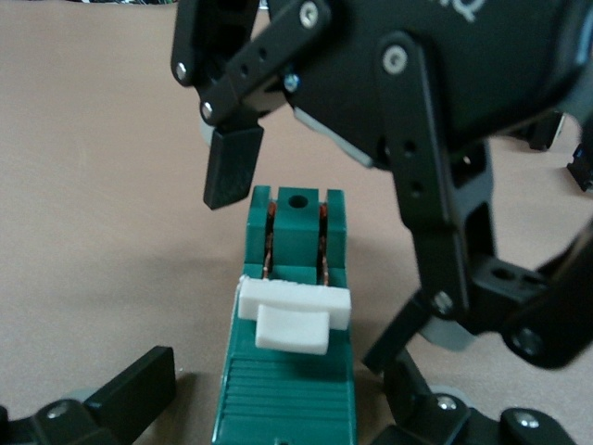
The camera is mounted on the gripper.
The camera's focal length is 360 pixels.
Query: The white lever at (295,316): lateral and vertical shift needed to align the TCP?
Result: 0.009 m to the right, 0.037 m up.
